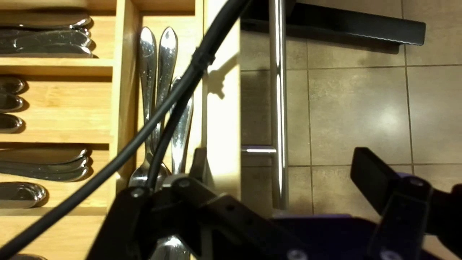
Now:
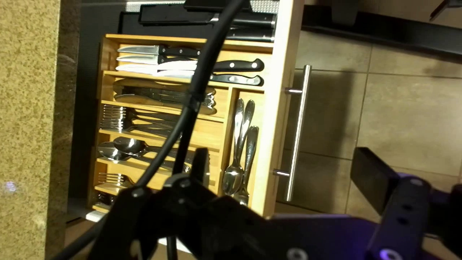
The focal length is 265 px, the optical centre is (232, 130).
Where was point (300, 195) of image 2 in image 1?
hidden
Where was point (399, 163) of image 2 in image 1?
hidden
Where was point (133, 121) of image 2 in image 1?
out of view
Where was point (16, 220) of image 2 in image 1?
out of view
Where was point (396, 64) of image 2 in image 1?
[333, 57]
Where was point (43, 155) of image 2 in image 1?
out of view
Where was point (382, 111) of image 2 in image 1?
[329, 107]
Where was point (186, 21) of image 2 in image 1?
out of view
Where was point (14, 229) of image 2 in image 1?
out of view
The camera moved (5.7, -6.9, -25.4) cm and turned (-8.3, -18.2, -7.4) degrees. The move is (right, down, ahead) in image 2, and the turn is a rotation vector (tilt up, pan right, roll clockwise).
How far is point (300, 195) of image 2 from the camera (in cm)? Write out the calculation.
Same point in image 1: hidden, so can't triangulate
Depth by eye: about 113.5 cm
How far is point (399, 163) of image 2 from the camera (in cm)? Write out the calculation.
Same point in image 1: hidden, so can't triangulate
Depth by eye: about 101.1 cm
